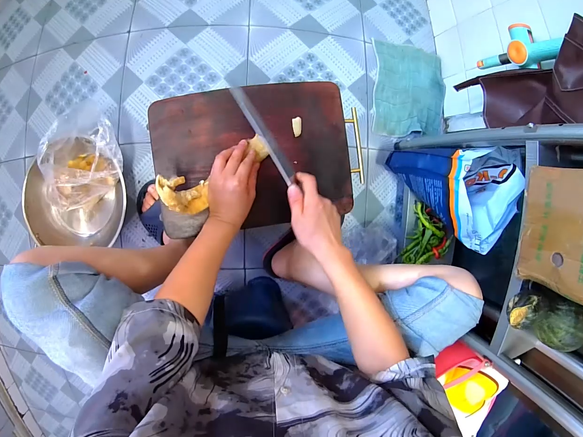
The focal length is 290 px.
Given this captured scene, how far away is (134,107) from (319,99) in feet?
1.398

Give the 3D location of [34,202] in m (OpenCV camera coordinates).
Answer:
(-0.613, -0.053, 0.492)

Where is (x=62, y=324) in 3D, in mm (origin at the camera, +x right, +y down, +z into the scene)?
(-255, 115, 233)

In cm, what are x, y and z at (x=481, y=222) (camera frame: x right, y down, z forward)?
(37.3, 0.1, 48.1)

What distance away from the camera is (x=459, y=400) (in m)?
0.446

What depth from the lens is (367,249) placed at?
2.355ft

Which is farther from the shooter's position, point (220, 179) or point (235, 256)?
point (235, 256)

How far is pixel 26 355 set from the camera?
1.918ft

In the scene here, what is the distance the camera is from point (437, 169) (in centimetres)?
52.1

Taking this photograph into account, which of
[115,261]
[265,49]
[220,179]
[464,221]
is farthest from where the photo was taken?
[265,49]

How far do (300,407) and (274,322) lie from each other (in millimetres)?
417

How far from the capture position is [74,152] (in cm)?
51.4

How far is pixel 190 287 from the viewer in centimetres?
36.1

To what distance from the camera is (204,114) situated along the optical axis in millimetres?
467

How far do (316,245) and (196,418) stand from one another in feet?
0.926

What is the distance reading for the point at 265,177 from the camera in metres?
0.507

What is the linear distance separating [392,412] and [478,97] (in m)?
0.758

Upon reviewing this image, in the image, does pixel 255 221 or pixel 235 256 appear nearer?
pixel 255 221

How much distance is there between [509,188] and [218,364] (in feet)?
1.874

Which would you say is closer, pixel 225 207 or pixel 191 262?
pixel 191 262

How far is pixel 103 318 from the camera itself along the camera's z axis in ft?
0.923

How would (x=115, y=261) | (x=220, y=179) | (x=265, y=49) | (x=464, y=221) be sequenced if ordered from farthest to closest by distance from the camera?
(x=265, y=49) > (x=464, y=221) > (x=220, y=179) > (x=115, y=261)

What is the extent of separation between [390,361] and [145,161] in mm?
626
